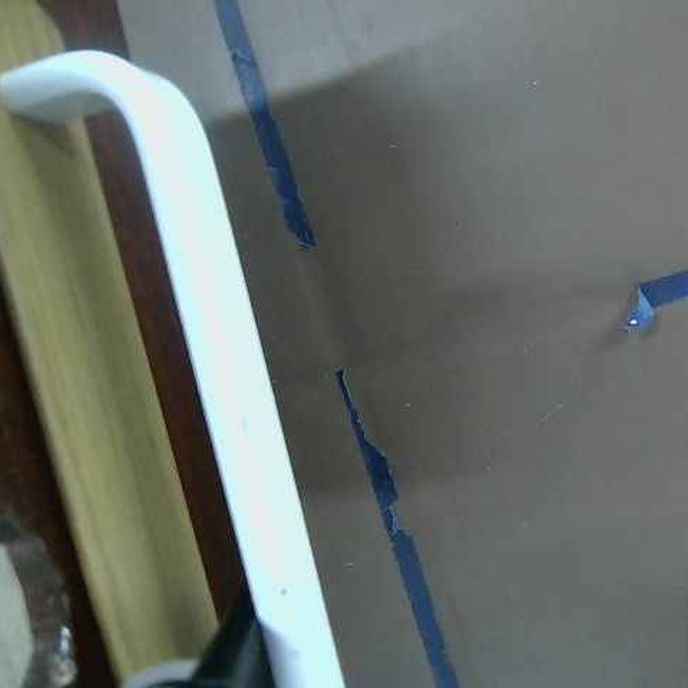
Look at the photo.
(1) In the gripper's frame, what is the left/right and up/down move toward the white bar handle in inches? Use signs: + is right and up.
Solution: [-3.3, +4.4]
